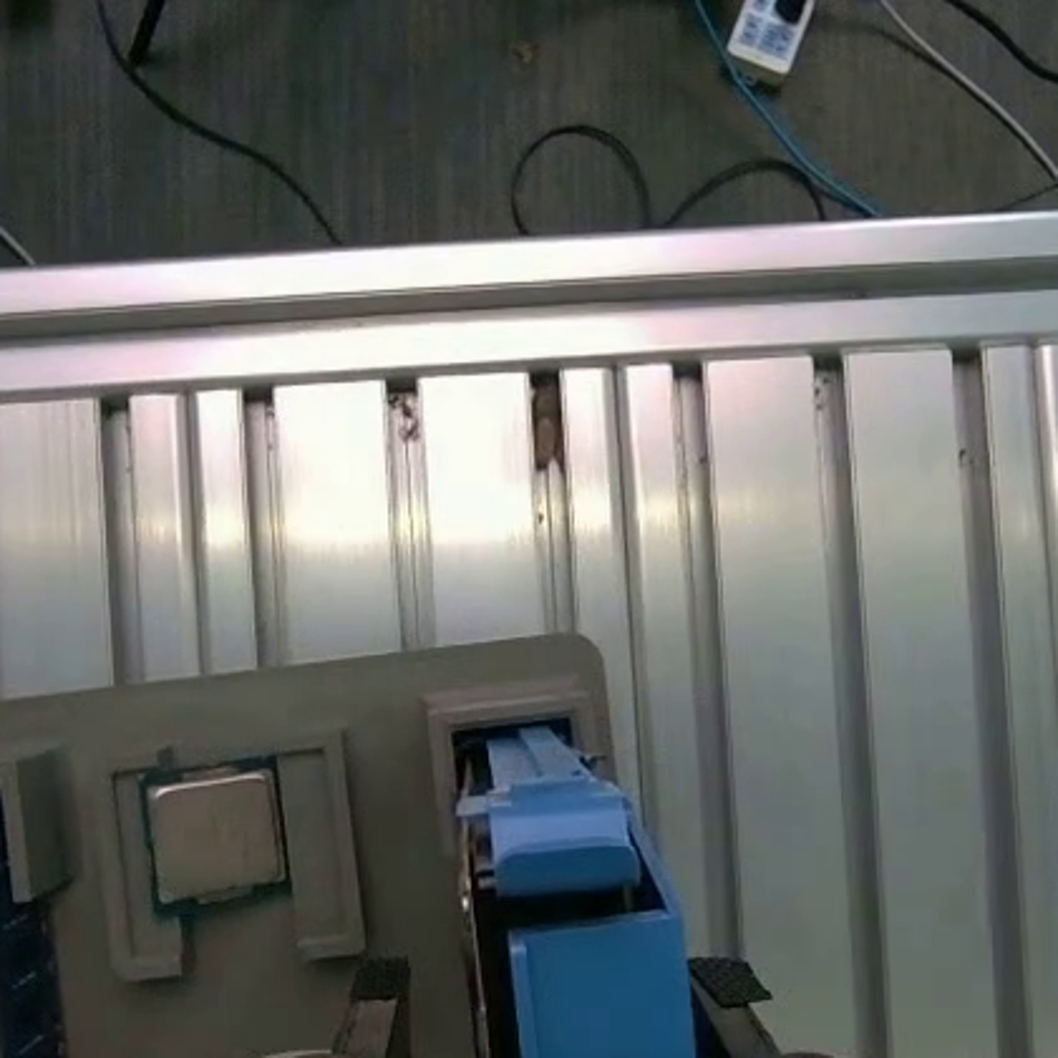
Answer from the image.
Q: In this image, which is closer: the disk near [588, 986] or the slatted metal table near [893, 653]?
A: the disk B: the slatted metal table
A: A
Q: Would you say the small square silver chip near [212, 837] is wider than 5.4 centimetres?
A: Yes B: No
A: B
